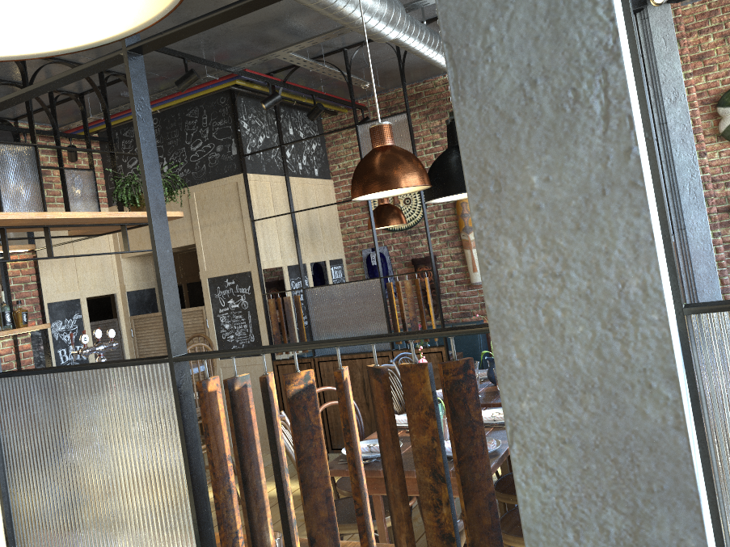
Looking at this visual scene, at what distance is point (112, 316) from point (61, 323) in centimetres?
65

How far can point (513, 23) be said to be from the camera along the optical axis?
100 centimetres

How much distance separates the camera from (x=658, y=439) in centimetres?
97

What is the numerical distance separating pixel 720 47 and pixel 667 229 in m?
6.12

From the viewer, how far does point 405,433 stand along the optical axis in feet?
11.4

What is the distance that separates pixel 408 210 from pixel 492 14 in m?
6.51

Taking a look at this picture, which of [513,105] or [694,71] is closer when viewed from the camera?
[513,105]

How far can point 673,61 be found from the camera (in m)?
5.08

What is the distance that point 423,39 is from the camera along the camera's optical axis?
4793mm

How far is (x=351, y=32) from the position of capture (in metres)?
5.44

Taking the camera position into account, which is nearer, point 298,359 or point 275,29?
point 275,29

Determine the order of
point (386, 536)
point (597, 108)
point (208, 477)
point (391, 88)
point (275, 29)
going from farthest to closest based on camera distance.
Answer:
point (391, 88)
point (208, 477)
point (275, 29)
point (386, 536)
point (597, 108)

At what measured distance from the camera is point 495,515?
4.06 ft

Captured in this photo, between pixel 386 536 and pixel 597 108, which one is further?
pixel 386 536

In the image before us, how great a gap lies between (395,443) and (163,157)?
591 centimetres

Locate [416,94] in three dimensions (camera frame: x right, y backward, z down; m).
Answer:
(0.52, -7.42, -1.85)

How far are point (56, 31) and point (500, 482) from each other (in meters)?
3.11

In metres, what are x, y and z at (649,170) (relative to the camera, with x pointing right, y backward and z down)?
(0.40, -1.05, -0.14)

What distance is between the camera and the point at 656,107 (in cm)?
515

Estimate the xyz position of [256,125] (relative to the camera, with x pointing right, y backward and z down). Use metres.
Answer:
(-1.02, -6.63, -1.40)

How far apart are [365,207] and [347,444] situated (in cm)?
653

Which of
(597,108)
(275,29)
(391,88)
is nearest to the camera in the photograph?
(597,108)

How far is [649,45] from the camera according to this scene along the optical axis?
5123 mm
